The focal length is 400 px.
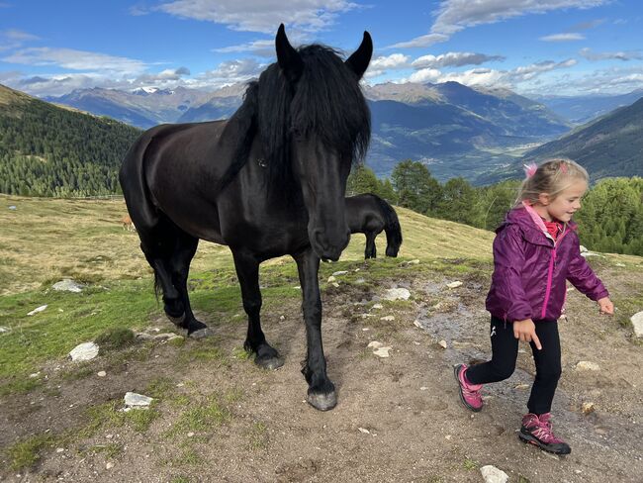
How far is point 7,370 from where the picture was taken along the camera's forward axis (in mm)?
5758

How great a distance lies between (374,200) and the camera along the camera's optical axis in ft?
63.8

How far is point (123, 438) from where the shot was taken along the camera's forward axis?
159 inches

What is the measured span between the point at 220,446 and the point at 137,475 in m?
0.75

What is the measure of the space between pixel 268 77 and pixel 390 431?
12.6 ft

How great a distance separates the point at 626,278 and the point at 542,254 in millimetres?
7220

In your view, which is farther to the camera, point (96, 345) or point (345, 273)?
point (345, 273)

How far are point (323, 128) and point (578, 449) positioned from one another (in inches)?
156

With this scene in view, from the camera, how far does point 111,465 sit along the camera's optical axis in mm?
3707

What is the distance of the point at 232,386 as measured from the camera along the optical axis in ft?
16.4

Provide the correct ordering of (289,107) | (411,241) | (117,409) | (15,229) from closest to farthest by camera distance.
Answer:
1. (289,107)
2. (117,409)
3. (15,229)
4. (411,241)

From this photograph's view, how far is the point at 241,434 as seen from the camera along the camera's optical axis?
4.14 metres

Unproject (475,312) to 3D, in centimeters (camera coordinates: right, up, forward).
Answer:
(292, -134, 760)

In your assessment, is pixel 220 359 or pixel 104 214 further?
pixel 104 214

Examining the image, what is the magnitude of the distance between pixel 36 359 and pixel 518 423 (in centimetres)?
669

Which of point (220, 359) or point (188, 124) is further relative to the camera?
point (188, 124)

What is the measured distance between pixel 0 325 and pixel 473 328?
9.95 meters

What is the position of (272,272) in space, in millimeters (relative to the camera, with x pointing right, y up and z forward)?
(-1489, -948, 12195)

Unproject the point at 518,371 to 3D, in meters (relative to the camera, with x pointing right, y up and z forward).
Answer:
(2.74, -1.80, 5.56)

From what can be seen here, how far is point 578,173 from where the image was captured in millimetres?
3721

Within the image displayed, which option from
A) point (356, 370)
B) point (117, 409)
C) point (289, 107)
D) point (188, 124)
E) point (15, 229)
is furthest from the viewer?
point (15, 229)

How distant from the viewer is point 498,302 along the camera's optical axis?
3867mm

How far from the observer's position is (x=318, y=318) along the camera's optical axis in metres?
5.00
